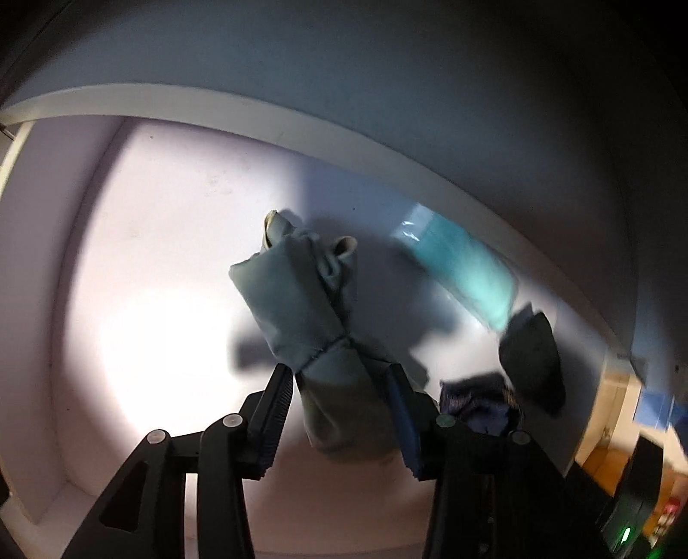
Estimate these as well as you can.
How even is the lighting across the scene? Uneven, with a bright spot and dark shadows
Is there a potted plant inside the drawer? No, there is no potted plant in it.
Estimate the distance from the camera to the surface at (306, 313). Round it. Use a full sentence. The surface at (306, 313) has a depth from the camera of 12 centimetres.
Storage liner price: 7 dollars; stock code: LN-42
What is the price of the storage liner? 7 dollars
Is the camera more than 7 centimetres away from the rolled grey-green cloth near (301, 309)? Answer yes or no. Yes.
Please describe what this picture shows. A black two-fingered gripper reaches into a pale, open drawer or compartment, with its fingers on either side of a bundled grey-green cloth. Nearby are a turquoise item in clear plastic and a couple of dark, soft-looking items. A bright light shines on the bottom, leaving strong shadows around the edges.
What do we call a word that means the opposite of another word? It is called an antonym.
What's nearer the camera in this picture, the surface at (171, 253) or the surface at (184, 452)? Use a full sentence. Of the surface at (184, 452) and the surface at (171, 253), the one nearer the lens is the surface at (184, 452).
